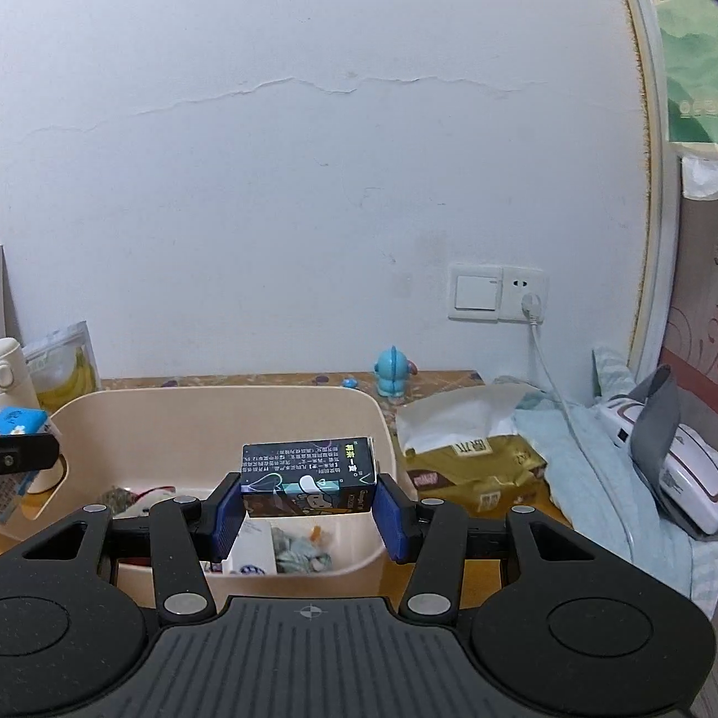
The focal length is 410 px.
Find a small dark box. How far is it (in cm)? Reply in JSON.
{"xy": [290, 477], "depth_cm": 13.3}
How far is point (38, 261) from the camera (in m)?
0.592
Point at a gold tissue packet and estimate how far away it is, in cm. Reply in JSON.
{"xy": [490, 474], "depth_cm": 31.7}
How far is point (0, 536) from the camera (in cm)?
19.5
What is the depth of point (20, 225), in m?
0.560
